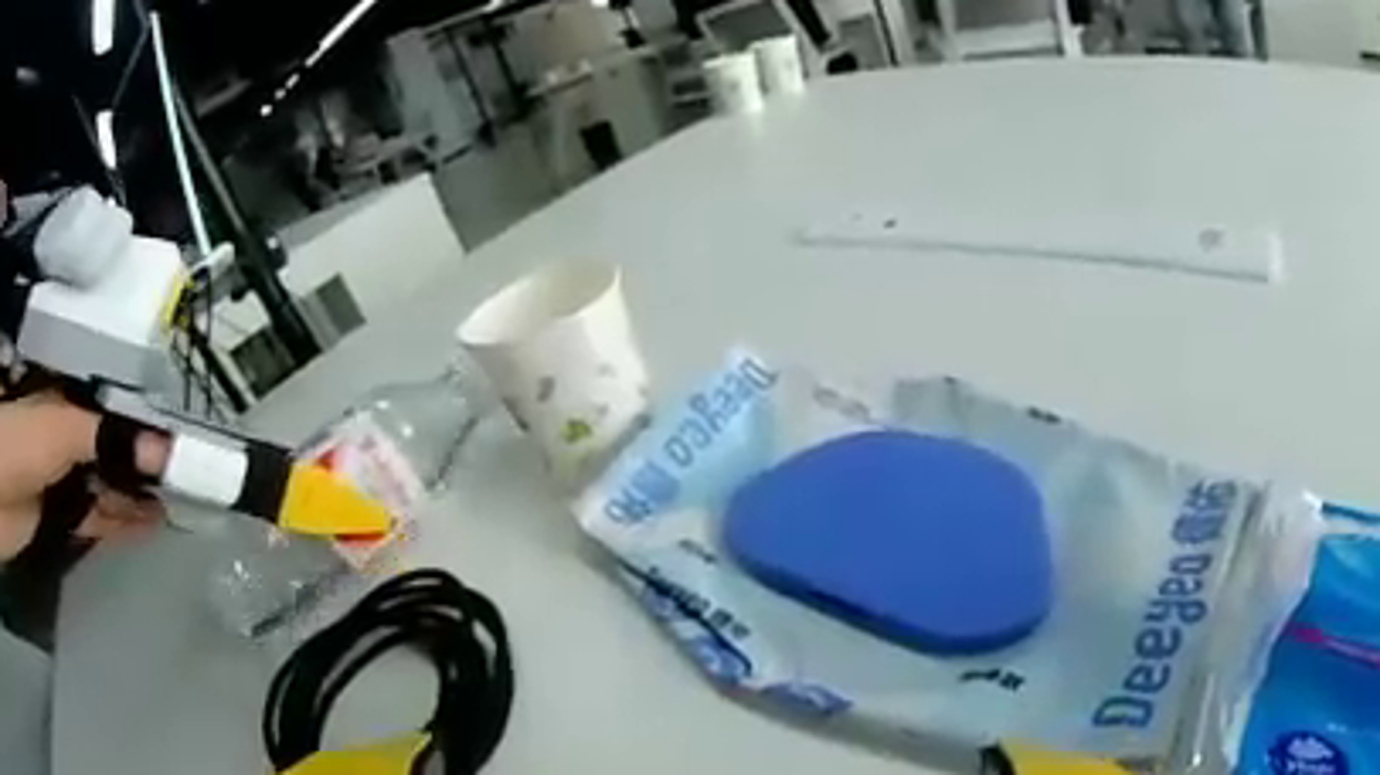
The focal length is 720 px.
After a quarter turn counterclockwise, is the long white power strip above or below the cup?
above
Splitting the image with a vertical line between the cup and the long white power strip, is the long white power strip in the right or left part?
right
